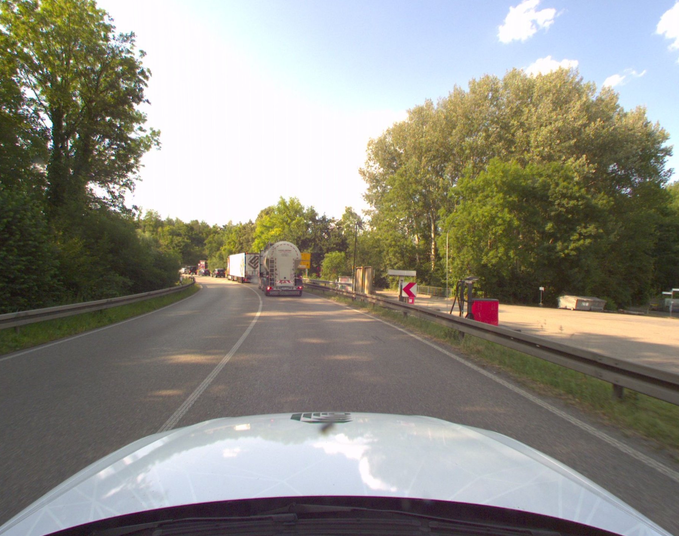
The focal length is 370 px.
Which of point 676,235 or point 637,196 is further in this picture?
point 676,235

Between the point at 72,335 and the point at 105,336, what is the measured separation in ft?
2.96

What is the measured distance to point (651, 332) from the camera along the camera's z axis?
57.7 feet

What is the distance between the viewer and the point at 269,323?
11014mm

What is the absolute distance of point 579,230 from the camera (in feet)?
126

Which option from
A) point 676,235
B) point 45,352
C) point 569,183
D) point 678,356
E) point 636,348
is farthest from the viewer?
point 676,235

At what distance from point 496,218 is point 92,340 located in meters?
35.5

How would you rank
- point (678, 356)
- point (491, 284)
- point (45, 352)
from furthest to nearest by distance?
point (491, 284) > point (678, 356) > point (45, 352)

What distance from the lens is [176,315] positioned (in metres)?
13.3

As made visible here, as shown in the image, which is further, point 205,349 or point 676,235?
point 676,235

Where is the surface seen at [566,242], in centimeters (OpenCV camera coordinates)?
(2258, -252, 3840)

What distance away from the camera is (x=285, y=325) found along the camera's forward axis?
10.6 meters

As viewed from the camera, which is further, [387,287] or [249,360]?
[387,287]

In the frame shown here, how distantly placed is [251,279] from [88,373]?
4146 cm

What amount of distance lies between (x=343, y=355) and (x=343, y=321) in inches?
206

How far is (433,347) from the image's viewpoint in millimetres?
7665

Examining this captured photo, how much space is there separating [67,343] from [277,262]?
661 inches

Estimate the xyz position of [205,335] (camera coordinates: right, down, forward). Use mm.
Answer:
(-3377, 1664, 8885)

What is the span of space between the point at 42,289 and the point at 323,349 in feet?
30.6

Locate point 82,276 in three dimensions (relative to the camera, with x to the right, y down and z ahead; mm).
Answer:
(-11250, 357, 15193)

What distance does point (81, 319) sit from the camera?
10138 millimetres

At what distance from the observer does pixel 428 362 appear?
6.40m

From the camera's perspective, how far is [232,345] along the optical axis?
7.64 meters
